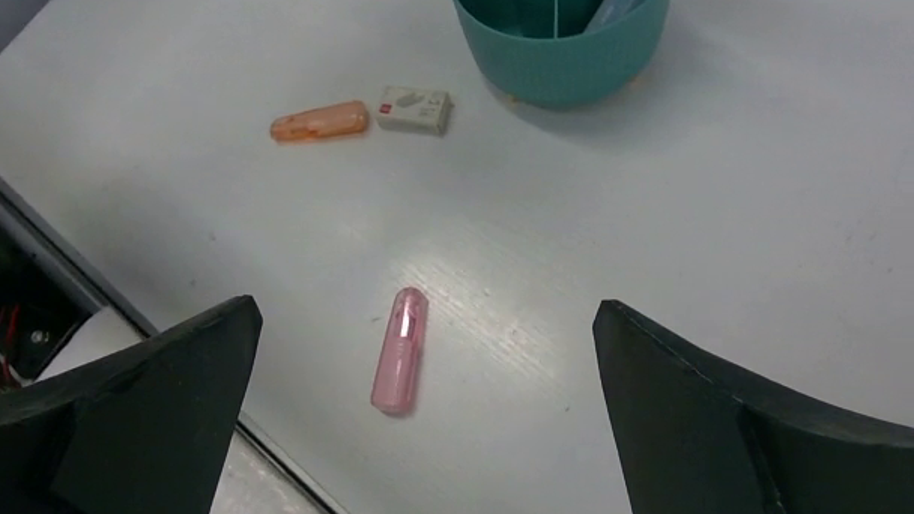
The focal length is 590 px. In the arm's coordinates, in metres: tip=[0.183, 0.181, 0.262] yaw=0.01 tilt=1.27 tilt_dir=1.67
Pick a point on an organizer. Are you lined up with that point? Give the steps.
Organizer: at (528, 5)
Going straight down, the gripper lands at: (540, 414)
Gap right in the image ≈ 0.015 m, ignoring height (the point only appears left of the landing spot because of the viewpoint)
Gap up in the image ≈ 0.258 m
Image right, in the arm's axes = (cos(yaw), sin(yaw)) = (cos(0.01), sin(0.01)) = (1.000, 0.010)
Image up, in the arm's axes = (-sin(yaw), cos(yaw)) = (-0.010, 1.000)
Move = gap right * image right + gap up * image up = 0.015 * (1.000, 0.010) + 0.258 * (-0.010, 1.000) = (0.012, 0.258) m
Target = tip + move = (0.183, 0.181) + (0.012, 0.258) = (0.195, 0.439) m
Distance to move = sqrt(0.012^2 + 0.258^2) = 0.258 m
Lined up (within 0.02 m)? 0.258 >= 0.02, so no
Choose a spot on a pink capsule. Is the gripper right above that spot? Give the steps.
Pink capsule: at (394, 383)
Going straight down, the gripper lands at: (540, 414)
Gap right in the image ≈ -0.093 m
Gap up in the image ≈ 0.020 m
Image right, in the arm's axes = (cos(yaw), sin(yaw)) = (cos(0.01), sin(0.01)) = (1.000, 0.010)
Image up, in the arm's axes = (-sin(yaw), cos(yaw)) = (-0.010, 1.000)
Move = gap right * image right + gap up * image up = -0.093 * (1.000, 0.010) + 0.020 * (-0.010, 1.000) = (-0.093, 0.019) m
Target = tip + move = (0.183, 0.181) + (-0.093, 0.019) = (0.090, 0.200) m
Distance to move = sqrt((-0.093)^2 + 0.019^2) = 0.095 m
Lined up (within 0.02 m)? 0.095 >= 0.02, so no
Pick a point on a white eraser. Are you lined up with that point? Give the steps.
White eraser: at (408, 110)
Going straight down, the gripper lands at: (540, 414)
Gap right in the image ≈ -0.089 m
Gap up in the image ≈ 0.227 m
Image right, in the arm's axes = (cos(yaw), sin(yaw)) = (cos(0.01), sin(0.01)) = (1.000, 0.010)
Image up, in the arm's axes = (-sin(yaw), cos(yaw)) = (-0.010, 1.000)
Move = gap right * image right + gap up * image up = -0.089 * (1.000, 0.010) + 0.227 * (-0.010, 1.000) = (-0.091, 0.226) m
Target = tip + move = (0.183, 0.181) + (-0.091, 0.226) = (0.092, 0.407) m
Distance to move = sqrt((-0.091)^2 + 0.226^2) = 0.244 m
Lined up (within 0.02 m)? 0.244 >= 0.02, so no
